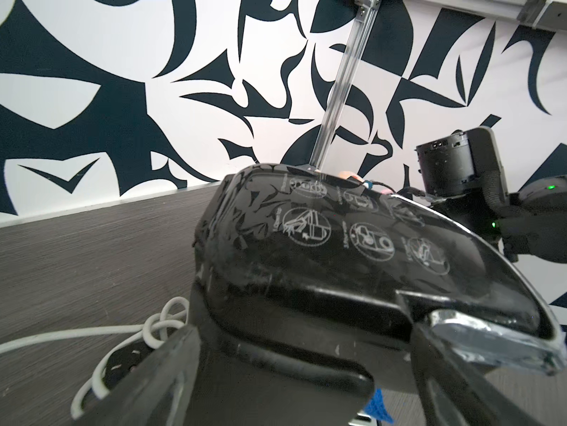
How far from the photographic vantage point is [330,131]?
2.417 ft

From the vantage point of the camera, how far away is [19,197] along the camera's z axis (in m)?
0.366

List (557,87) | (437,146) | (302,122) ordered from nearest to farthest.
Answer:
(437,146) → (557,87) → (302,122)

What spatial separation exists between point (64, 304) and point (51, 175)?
0.201m

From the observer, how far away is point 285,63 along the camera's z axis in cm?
53.3

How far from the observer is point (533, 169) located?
430 millimetres

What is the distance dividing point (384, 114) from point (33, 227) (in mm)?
720

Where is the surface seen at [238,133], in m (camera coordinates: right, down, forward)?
(-0.102, -0.174, 0.556)

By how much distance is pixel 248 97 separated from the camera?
522 millimetres

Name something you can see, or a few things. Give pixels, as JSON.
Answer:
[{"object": "white cord", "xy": [106, 332]}]

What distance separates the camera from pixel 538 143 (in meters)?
0.417

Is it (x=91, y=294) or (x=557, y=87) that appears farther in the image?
(x=557, y=87)

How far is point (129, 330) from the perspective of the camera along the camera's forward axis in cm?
27.3

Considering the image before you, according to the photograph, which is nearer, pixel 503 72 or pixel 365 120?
pixel 503 72

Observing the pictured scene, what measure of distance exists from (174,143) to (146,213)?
0.137 metres

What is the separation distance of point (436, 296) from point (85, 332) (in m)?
0.335

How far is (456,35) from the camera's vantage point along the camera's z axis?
1.527 ft

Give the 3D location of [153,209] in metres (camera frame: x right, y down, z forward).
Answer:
(-0.228, -0.007, 0.437)
